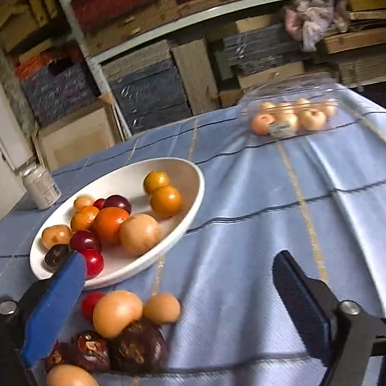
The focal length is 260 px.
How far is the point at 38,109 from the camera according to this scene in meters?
1.50

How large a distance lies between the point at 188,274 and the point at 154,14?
1279 millimetres

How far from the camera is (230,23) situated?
3.649 ft

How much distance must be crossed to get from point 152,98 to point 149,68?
0.17 metres

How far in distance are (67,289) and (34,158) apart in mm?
1777

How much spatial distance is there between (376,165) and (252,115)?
0.792 ft

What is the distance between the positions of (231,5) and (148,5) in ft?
1.35

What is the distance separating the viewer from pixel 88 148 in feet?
4.63

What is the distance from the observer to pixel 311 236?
22.7 cm

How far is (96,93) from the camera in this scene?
1.41m

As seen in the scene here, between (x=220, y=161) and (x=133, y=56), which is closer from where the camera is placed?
(x=220, y=161)

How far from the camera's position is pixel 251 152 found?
401 mm

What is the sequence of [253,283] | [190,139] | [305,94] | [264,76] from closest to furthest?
[253,283] < [305,94] < [190,139] < [264,76]

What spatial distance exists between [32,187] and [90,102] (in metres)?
1.03

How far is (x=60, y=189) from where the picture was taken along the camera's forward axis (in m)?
0.58

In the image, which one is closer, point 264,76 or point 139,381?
point 139,381

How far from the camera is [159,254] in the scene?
0.24 m

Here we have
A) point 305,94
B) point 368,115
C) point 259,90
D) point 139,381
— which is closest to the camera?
point 139,381

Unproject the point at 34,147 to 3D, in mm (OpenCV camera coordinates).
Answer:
(-1071, -304, 1517)

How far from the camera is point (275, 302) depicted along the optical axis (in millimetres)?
186

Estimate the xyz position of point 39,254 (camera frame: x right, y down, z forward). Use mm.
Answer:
(-209, 87, 308)

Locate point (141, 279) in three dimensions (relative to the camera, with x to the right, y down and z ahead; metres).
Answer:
(-0.052, 0.090, 0.257)

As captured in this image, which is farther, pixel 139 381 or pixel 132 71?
pixel 132 71
